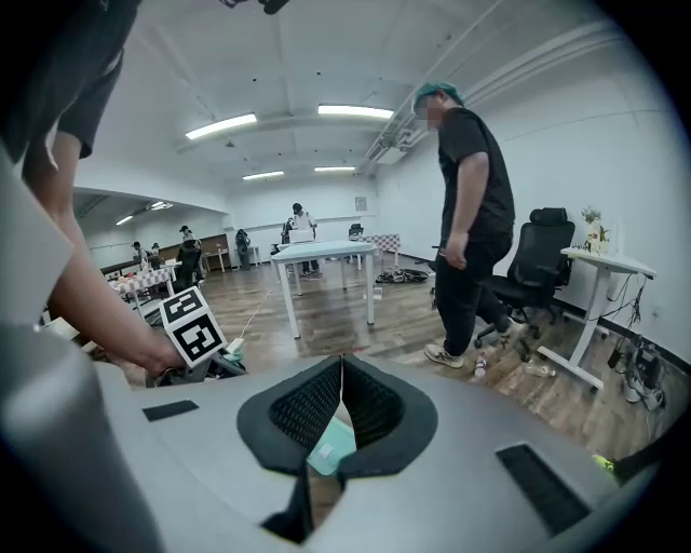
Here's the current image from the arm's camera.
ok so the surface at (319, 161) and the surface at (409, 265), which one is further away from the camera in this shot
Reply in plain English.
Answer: The surface at (319, 161) sits farther back.
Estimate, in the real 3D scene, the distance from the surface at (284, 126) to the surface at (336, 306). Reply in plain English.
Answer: Looks like 3.69 m.
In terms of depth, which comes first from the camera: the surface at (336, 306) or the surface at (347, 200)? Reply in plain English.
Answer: The surface at (336, 306) is in front.
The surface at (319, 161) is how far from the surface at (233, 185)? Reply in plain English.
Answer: I'd say 3.13 m.
